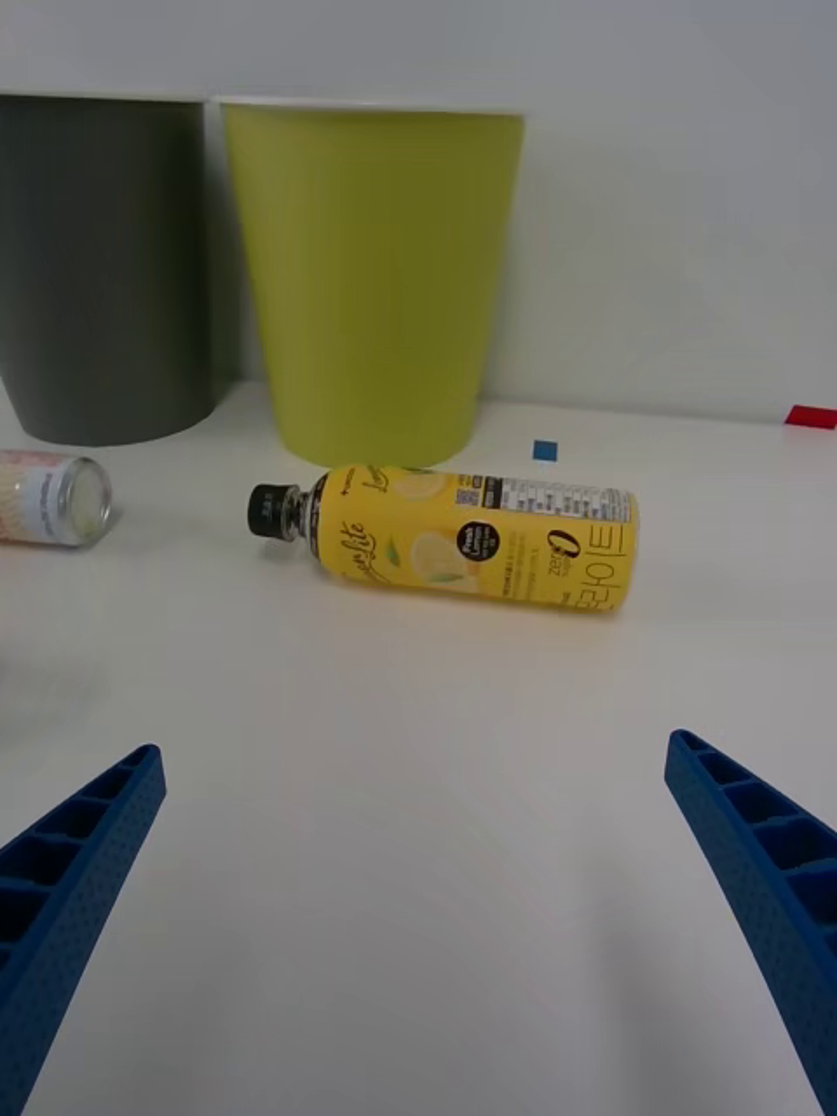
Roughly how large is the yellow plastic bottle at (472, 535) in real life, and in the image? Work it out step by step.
Physical size ~ 20.4 cm
Edges: (248, 512), (633, 553)
Size in the image = sqrt((633 - 248)**2 + (553 - 512)**2) = 387 px
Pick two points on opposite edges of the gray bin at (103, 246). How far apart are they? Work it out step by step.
Physical size ~ 22.8 cm
Edges: (106, 102), (106, 443)
Size in the image = 443 - 102 = 341 px
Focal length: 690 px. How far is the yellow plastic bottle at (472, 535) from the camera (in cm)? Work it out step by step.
Distance = focal length * physical size / size in the image = 690 * 20.4 / 387 = 36.4 cm
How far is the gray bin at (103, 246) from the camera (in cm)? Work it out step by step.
Distance = focal length * physical size / size in the image = 690 * 22.8 / 341 = 46.1 cm
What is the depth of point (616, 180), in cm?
53.7
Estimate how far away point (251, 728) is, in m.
0.30
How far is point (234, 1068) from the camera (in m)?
0.19
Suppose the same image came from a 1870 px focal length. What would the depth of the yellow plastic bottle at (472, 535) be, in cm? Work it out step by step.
Distance = focal length * physical size / size in the image = 1870 * 20.4 / 387 = 98.6 cm
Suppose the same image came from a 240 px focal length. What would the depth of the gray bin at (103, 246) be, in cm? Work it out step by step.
Distance = focal length * physical size / size in the image = 240 * 22.8 / 341 = 16.0 cm
